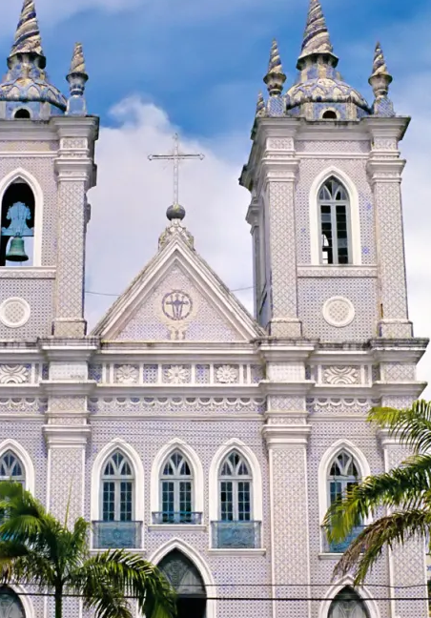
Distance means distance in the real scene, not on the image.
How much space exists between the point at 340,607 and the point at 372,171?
10.3 metres

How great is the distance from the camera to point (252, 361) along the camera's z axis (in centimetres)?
2941

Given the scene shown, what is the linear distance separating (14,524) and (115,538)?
21.1 ft

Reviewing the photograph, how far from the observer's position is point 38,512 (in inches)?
861

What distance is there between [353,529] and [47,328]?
823cm

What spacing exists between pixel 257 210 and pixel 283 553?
9.82 metres

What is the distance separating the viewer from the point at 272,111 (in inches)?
1229

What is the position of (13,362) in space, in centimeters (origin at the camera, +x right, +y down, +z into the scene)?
(-455, 121, 2904)

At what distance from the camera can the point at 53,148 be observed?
1223 inches

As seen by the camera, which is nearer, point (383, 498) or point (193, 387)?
point (383, 498)

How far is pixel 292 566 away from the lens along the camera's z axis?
2746 centimetres

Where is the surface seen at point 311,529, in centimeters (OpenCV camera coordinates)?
(208, 480, 2808)

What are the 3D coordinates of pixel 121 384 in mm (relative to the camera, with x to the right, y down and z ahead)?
(-2107, 1701, 28949)

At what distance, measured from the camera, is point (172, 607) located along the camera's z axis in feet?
73.7

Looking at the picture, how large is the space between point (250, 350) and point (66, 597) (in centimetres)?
687

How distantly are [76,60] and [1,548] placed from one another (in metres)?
14.3

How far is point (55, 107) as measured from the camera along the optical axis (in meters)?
31.7

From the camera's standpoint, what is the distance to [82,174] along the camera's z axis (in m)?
30.5

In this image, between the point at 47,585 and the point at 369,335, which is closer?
the point at 47,585

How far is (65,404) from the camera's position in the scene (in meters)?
28.5
